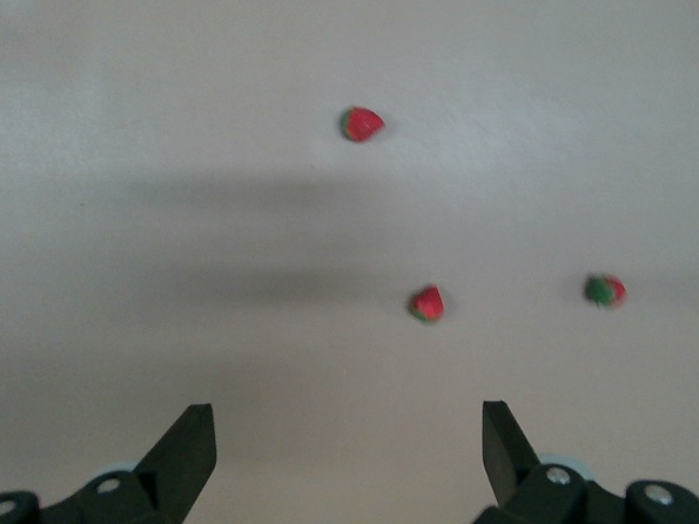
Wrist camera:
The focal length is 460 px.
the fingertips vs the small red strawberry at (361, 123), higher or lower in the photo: Lower.
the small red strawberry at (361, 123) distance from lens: 41.8 cm.
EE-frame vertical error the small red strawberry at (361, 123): Up by 13.9 cm.
